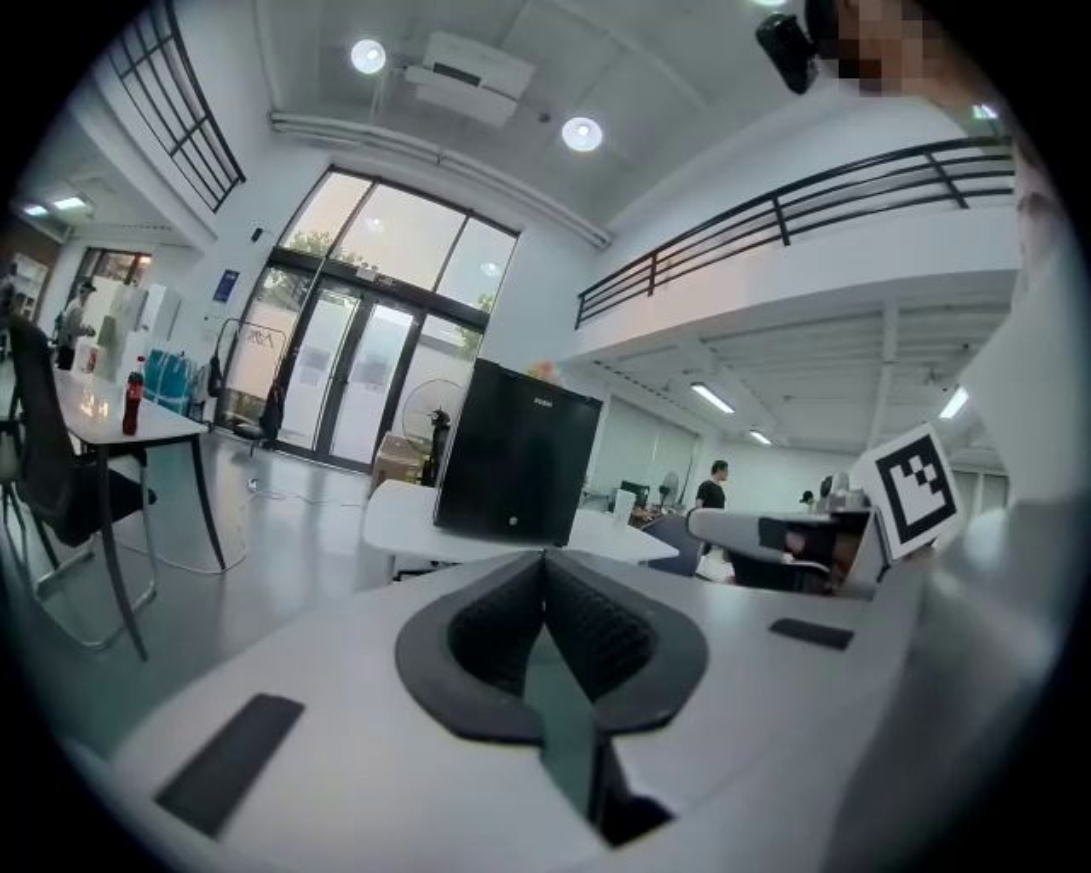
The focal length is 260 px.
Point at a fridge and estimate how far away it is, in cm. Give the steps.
Position in the image: (510, 464)
Edge pixels: (450, 441), (583, 479)
Apparent span = sqrt((583 - 450)**2 + (479 - 441)**2) = 138 px
True span ~ 42.2 cm
Depth = focal length * true span / apparent span = 260 * 42.2 / 138 = 79.5 cm
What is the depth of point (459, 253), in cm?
362.4
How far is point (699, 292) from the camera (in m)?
2.092
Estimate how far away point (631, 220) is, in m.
3.564
